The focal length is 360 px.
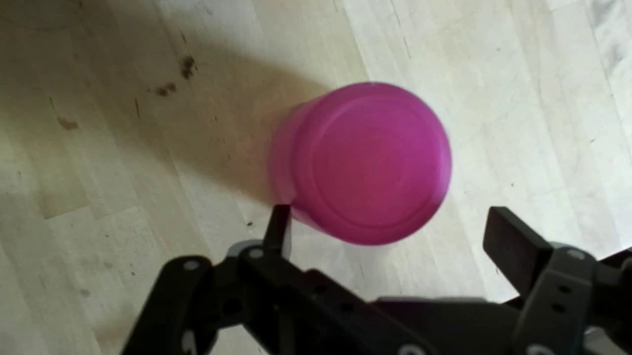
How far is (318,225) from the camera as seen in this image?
0.129 metres

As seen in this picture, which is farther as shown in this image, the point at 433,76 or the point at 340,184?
the point at 433,76

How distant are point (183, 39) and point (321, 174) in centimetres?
12.5

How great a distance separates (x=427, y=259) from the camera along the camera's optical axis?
21.6 cm

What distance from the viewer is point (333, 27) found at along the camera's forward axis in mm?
203

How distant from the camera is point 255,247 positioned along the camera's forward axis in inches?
4.59

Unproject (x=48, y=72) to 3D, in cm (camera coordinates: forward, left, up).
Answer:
(18.6, 13.9, 5.5)

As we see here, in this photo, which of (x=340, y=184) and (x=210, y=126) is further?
(x=210, y=126)

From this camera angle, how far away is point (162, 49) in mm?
192

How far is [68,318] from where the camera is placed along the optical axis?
0.631ft

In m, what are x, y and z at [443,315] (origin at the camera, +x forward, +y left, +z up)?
(0.090, -0.031, -0.034)

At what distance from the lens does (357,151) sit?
0.124 metres

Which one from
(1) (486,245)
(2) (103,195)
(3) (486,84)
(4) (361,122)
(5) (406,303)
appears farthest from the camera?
(3) (486,84)

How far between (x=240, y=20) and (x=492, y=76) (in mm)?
149

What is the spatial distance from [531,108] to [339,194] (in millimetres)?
161

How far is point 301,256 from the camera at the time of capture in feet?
0.677

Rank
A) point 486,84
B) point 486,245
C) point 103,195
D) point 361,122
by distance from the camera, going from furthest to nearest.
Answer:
point 486,84 → point 103,195 → point 486,245 → point 361,122

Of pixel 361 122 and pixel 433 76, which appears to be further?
pixel 433 76

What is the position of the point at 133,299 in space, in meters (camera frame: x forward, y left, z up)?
(0.196, 0.100, -0.066)

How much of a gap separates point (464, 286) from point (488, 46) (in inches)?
5.69

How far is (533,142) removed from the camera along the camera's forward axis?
0.220 m

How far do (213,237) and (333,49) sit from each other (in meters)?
0.125

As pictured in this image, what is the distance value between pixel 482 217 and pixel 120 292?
21.0cm
